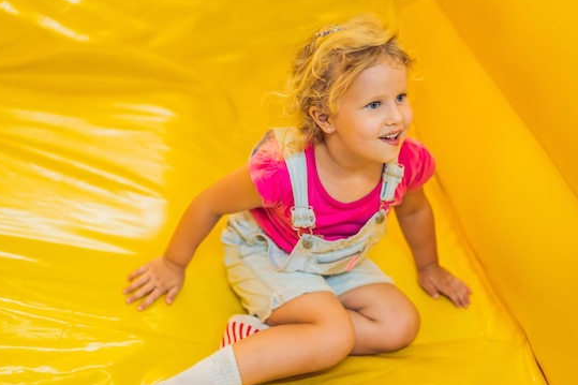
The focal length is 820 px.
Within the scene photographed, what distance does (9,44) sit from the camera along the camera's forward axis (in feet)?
5.30

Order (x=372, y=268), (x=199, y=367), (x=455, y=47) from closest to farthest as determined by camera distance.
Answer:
(x=199, y=367)
(x=372, y=268)
(x=455, y=47)

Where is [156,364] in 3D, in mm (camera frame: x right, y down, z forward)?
(-185, 238, 1138)

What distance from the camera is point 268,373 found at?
1092mm

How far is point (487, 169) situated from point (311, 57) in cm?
41

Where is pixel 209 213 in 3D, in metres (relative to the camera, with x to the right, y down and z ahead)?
(-0.11, 0.03, 1.19)

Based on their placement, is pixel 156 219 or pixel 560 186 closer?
pixel 560 186

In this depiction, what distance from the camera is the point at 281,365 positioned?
3.58 ft

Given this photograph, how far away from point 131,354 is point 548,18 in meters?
0.74

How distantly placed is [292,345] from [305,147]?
0.89ft

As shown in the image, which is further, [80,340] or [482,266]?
[482,266]

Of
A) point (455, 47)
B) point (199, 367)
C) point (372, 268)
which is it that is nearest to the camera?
point (199, 367)

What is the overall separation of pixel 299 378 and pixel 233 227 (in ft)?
0.85

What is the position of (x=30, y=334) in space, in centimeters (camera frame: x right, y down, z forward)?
(-36, 20, 115)

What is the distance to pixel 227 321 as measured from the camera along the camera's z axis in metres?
1.23

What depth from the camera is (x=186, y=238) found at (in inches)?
47.8

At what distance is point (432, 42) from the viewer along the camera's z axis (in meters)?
1.61

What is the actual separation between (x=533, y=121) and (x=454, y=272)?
0.96 ft

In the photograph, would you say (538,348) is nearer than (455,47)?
Yes

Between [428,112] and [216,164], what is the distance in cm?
42

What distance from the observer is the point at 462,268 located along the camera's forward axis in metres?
1.36

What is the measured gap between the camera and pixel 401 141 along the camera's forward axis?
1065mm

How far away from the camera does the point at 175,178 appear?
4.82 feet
